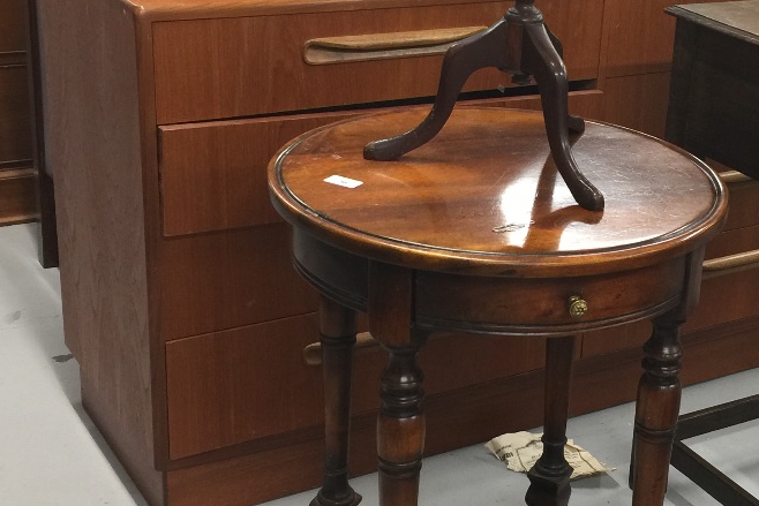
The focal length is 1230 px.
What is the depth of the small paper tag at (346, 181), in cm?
150.1
